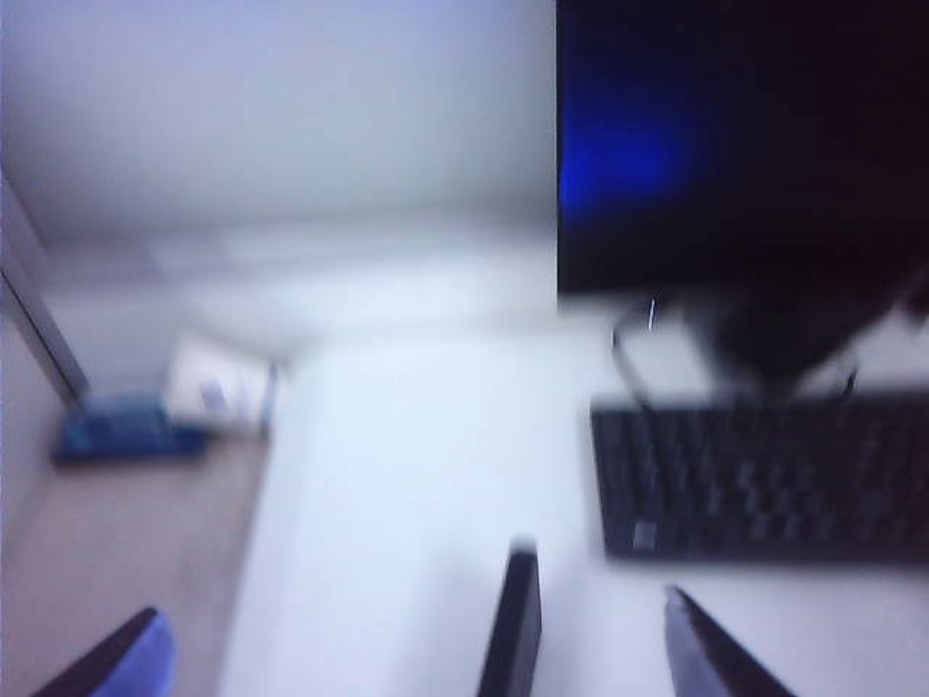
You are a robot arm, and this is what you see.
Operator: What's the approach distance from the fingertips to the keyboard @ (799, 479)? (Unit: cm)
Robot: 28.2
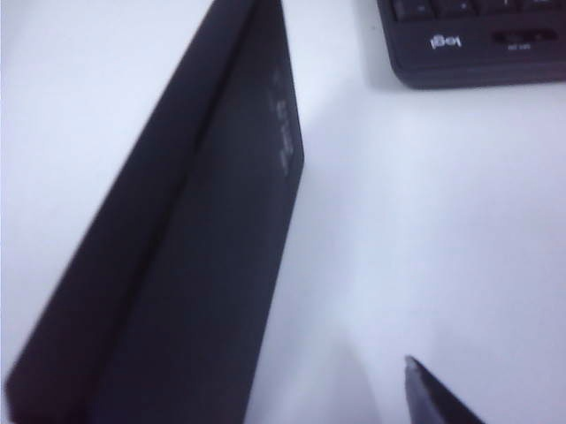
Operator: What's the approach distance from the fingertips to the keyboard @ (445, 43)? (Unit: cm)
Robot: 13.2
